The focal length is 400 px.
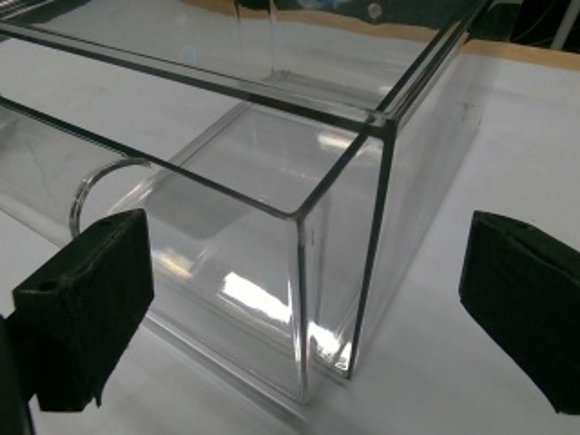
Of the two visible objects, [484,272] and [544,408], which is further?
[544,408]

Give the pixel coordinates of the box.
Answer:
[327,272]

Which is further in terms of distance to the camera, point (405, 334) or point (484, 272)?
point (405, 334)

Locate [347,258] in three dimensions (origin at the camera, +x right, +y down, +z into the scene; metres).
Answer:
(0.013, 0.010, 0.093)

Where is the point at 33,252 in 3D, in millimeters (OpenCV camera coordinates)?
(-135, 19, 201)

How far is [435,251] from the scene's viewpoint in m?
0.189

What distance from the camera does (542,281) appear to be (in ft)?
0.241

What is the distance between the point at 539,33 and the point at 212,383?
222.9cm

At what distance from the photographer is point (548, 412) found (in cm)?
14.0

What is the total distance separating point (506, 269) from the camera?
0.268 feet

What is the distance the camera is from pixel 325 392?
5.77 inches

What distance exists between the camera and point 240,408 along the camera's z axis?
144 mm

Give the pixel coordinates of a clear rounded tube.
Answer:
(8, 173)

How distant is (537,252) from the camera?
0.075 metres

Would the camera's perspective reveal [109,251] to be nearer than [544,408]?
Yes

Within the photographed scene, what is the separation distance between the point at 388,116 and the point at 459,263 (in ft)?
0.451

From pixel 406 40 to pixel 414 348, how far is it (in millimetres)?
181

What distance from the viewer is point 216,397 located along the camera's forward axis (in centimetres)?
14.7

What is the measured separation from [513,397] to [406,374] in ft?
0.121
